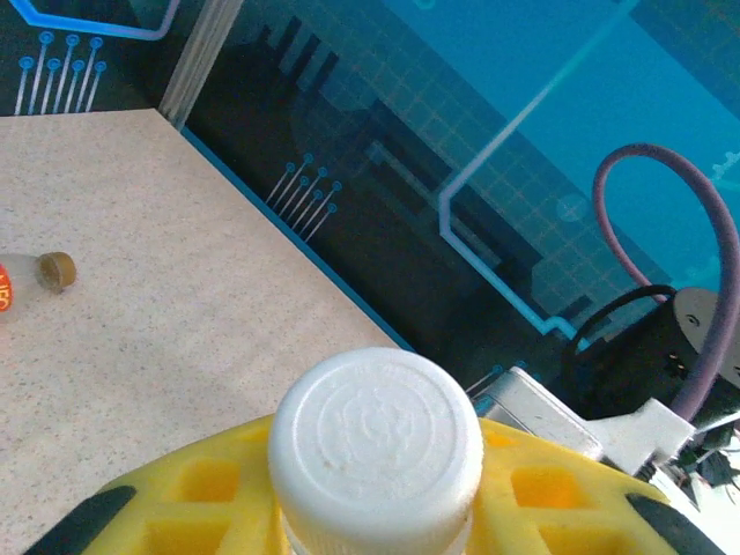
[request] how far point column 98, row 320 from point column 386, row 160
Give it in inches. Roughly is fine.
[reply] 19 in
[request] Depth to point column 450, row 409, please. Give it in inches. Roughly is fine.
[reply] 3 in
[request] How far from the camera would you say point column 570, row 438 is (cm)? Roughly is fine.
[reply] 14 cm
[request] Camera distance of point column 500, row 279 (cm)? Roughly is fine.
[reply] 77 cm
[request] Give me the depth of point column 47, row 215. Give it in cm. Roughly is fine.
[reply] 56 cm
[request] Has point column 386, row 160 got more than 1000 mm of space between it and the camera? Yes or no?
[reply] no
